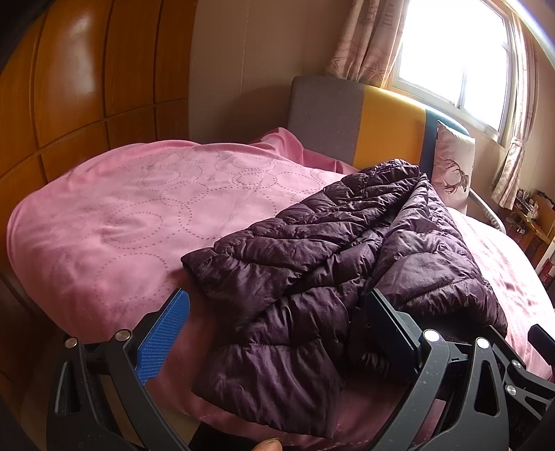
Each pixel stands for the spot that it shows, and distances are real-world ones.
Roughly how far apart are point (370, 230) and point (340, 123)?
95.6 cm

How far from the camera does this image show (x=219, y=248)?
236 millimetres

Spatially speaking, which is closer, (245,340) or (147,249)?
(245,340)

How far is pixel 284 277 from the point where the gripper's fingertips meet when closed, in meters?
0.06

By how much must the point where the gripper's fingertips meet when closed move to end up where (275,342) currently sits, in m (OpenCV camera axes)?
(-0.001, 0.057, 0.031)

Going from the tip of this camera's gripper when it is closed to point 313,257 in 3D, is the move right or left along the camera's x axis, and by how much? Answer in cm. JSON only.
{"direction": "right", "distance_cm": 3.6}

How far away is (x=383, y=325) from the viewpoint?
8.4cm

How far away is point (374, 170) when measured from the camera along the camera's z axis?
14.75 inches

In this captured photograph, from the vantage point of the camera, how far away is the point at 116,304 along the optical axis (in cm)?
18.4

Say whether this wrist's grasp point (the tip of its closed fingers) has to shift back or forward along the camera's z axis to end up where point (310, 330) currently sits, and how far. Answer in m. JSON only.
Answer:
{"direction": "forward", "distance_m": 0.029}

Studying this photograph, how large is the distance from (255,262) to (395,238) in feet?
0.47

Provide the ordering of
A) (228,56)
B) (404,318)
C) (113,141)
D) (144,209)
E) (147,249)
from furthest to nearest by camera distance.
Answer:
1. (228,56)
2. (113,141)
3. (144,209)
4. (147,249)
5. (404,318)

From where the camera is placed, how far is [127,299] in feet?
0.64

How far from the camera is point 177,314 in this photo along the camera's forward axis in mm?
98

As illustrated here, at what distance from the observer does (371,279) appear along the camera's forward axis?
0.19m

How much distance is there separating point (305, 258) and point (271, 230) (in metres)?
0.07

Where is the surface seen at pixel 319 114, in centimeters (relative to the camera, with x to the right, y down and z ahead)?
(22.8, -62.3, 100.3)

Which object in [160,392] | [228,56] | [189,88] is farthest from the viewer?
[189,88]

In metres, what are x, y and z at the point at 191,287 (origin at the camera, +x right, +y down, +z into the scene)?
(-0.097, 0.064, 0.225)

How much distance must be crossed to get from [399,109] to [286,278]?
1.20 meters

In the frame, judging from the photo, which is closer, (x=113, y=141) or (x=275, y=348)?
(x=275, y=348)

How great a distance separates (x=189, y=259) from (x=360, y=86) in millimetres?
1206

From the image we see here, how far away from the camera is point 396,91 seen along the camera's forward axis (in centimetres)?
101.3

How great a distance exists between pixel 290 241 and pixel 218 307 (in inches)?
3.84

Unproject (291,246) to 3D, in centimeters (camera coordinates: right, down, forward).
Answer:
(1.4, 1.5, 21.5)

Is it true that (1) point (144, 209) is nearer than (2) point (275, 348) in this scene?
No

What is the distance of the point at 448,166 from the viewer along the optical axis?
0.84m
